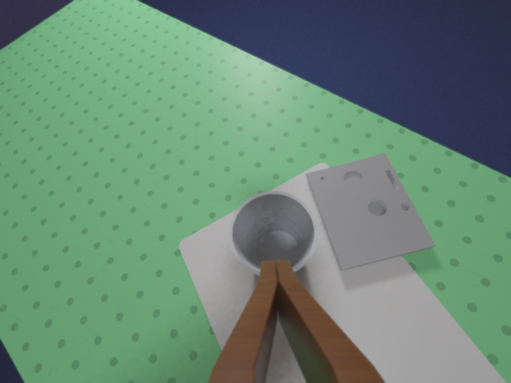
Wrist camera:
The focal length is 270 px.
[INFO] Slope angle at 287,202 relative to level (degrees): 81
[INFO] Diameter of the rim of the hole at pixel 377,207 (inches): 0.8
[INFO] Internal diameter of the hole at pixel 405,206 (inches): 0.4
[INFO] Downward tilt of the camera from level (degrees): 64
